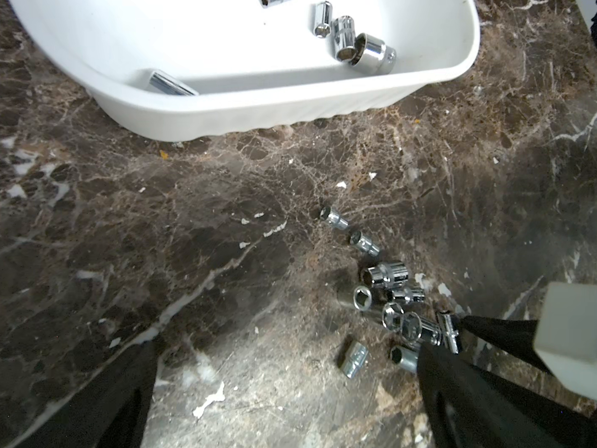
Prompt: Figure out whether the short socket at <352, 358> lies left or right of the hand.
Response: right

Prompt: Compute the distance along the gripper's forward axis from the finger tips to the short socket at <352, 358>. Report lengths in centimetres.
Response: 4.8

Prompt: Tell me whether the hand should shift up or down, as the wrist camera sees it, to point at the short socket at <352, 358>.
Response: down

